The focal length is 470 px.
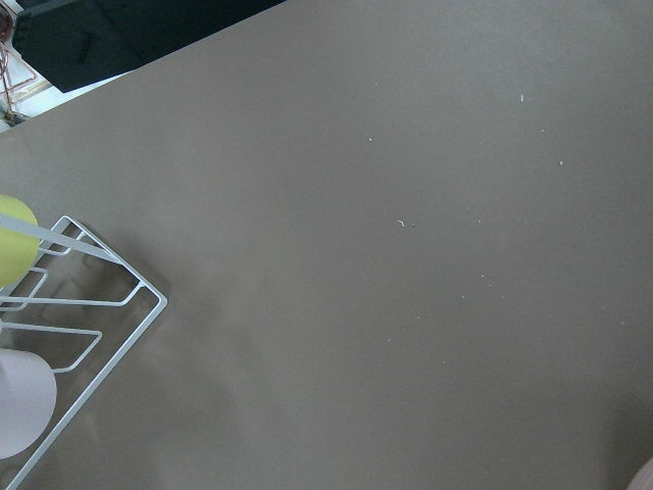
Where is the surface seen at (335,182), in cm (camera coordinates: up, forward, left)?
(6.1, 44.5, -0.8)

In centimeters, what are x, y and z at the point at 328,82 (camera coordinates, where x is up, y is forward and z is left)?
(16.3, 46.6, -0.1)

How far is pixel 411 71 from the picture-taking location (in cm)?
46.1

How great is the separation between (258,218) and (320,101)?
131 mm

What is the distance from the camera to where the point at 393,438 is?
39.6 cm

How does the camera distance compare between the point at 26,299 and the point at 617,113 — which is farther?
the point at 617,113

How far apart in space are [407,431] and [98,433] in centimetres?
27.0

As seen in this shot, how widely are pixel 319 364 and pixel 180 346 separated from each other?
0.418 feet

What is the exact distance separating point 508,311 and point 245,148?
0.28m

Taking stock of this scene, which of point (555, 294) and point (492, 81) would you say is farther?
point (492, 81)

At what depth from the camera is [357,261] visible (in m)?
0.43

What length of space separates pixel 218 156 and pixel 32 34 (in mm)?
229

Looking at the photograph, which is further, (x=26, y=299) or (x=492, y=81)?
(x=492, y=81)

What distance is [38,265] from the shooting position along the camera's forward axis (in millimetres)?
452

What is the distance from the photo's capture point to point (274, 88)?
1.542 ft

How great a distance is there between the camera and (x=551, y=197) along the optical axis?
425 mm

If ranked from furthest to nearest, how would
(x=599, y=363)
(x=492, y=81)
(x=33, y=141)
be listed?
(x=33, y=141)
(x=492, y=81)
(x=599, y=363)

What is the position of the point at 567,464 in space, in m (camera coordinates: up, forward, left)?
(-0.175, 0.380, -0.194)

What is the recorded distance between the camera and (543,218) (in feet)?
1.38

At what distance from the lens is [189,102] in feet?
1.56

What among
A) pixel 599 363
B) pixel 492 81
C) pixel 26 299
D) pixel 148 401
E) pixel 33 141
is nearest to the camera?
pixel 26 299

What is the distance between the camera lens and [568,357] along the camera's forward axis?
0.40 metres

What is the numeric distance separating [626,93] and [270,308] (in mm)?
384
